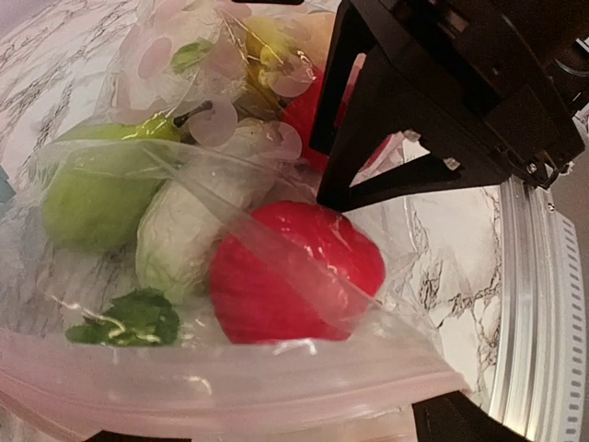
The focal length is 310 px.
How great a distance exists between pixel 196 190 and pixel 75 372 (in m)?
0.125

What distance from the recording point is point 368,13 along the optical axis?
0.079 metres

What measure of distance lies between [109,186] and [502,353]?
0.262m

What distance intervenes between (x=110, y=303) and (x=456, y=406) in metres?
0.174

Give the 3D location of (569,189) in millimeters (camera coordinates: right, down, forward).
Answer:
(341, -48, 289)

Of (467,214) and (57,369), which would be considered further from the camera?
(467,214)

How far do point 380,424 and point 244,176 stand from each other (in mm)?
153

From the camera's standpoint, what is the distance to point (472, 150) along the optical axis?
0.274 ft

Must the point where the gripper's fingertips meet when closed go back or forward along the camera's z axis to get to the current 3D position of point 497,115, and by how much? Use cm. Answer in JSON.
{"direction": "back", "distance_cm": 3.0}

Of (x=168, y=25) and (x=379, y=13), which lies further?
(x=168, y=25)

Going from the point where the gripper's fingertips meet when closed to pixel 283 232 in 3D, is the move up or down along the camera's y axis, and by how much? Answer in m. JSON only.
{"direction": "up", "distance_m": 0.051}

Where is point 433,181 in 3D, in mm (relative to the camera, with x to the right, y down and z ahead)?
(51, -17, 111)

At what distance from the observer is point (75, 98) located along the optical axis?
22.1 cm

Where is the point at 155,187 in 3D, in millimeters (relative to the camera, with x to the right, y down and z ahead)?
(-67, -19, 134)

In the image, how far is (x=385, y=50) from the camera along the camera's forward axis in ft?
0.230

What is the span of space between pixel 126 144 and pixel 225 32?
0.271ft

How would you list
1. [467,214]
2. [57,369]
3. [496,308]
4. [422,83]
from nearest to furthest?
[422,83], [57,369], [496,308], [467,214]

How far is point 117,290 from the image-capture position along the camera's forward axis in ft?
0.517

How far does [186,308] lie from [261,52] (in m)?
0.144

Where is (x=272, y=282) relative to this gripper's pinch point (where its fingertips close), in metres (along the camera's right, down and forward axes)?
(-0.011, -0.034, 0.016)

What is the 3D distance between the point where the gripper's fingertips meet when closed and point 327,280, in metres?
0.039

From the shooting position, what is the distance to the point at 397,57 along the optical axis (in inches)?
2.59

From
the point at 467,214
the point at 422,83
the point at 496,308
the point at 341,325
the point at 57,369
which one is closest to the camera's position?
the point at 422,83

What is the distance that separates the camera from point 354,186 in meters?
0.132

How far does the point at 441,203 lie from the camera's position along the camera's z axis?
0.756ft

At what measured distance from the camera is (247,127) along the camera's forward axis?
150 millimetres
